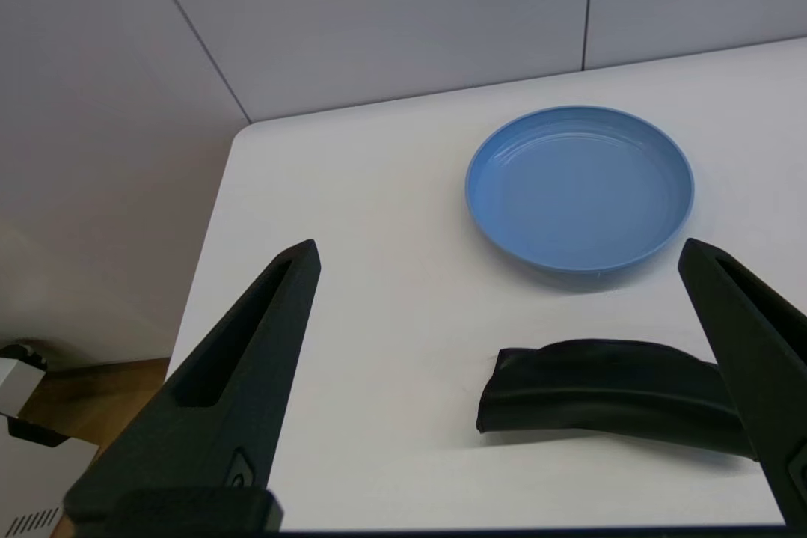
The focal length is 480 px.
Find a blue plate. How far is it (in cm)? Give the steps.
Location: (580, 187)
Edges: (466, 189), (692, 189)
Span in the image = 692 - 466 = 226 px
Actual span ≈ 19.9 cm
Distance = focal length * actual span / span in the image = 480 * 19.9 / 226 = 42.3 cm
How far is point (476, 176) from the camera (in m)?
0.457
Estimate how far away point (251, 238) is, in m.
0.477
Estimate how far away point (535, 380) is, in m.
0.318
